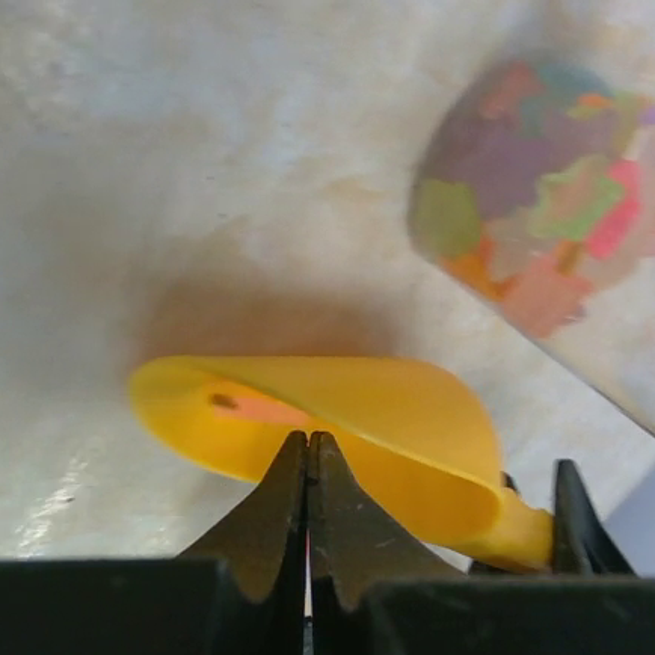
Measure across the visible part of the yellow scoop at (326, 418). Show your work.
Real span ~ 9.3 cm
Endpoints: (152, 360), (500, 477)
Span in the image = sqrt((500 - 152)**2 + (477 - 360)**2) = 367 px
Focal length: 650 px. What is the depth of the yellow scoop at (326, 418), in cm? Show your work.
Depth = focal length * real span / span in the image = 650 * 9.3 / 367 = 16.5 cm
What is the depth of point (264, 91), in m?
0.124
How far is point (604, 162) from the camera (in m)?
0.142
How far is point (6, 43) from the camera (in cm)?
9.3
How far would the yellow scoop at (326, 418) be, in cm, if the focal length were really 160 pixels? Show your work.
Depth = focal length * real span / span in the image = 160 * 9.3 / 367 = 4.1 cm
